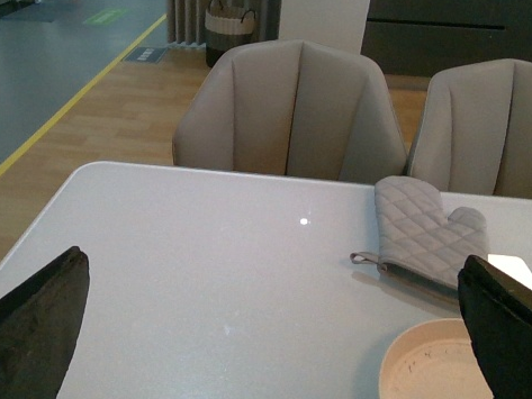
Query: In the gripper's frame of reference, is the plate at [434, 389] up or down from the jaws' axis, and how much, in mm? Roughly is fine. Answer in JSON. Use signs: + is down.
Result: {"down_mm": 341}
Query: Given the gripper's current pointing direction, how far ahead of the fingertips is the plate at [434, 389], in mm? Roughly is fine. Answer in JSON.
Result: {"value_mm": 197}
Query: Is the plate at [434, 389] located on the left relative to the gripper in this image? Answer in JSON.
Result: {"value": false}
